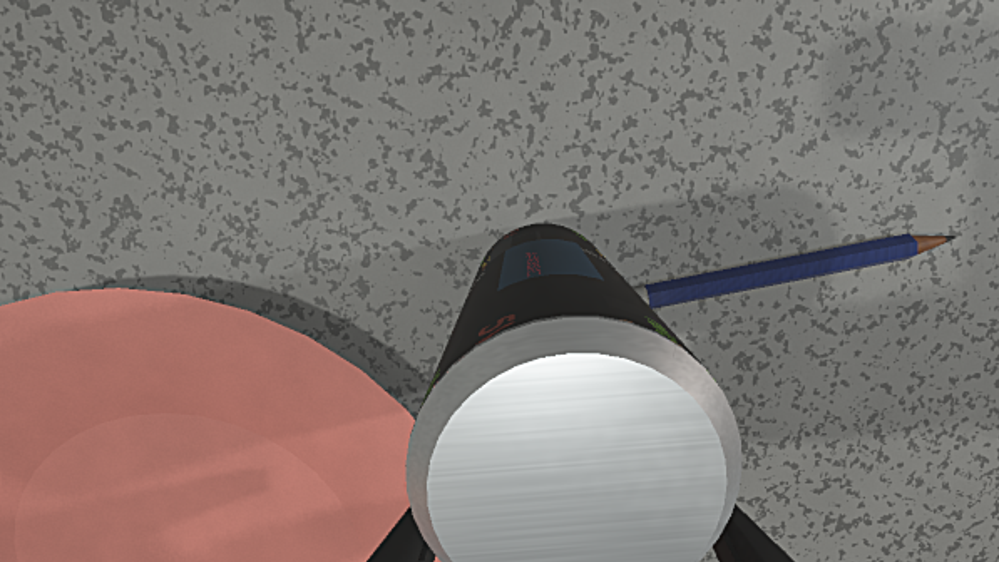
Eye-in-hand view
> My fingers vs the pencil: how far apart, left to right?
Right 0.085 meters
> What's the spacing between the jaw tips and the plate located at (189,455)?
Roughly 0.169 meters
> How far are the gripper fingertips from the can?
Roughly 0.093 meters
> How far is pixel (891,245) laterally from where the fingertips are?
Right 0.124 meters
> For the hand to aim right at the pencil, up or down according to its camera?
Up
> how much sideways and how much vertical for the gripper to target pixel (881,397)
Right 0.138 meters / up 0.005 meters
